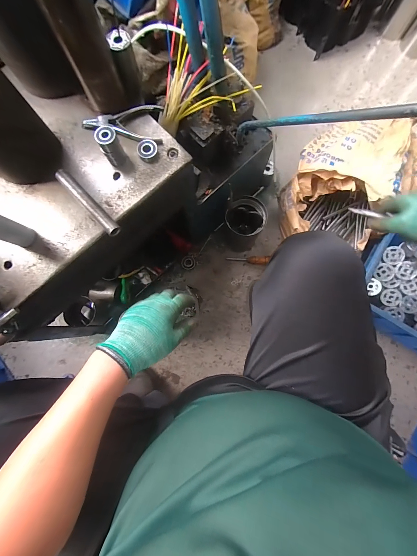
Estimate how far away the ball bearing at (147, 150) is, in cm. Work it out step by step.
Opposite edges: (147, 139), (147, 162)
True size: about 3.9 cm
Size in the image = 162 - 139 = 23 px
Focal length: about 250 px
Depth = focal length * true size / size in the image = 250 * 3.9 / 23 = 42.4 cm
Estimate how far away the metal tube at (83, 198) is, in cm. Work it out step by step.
Opposite edges: (58, 170), (117, 233)
True size: about 14.0 cm
Size in the image = sqrt((117 - 58)^2 + (233 - 170)^2) = 86 px
Depth = focal length * true size / size in the image = 250 * 14.0 / 86 = 40.7 cm
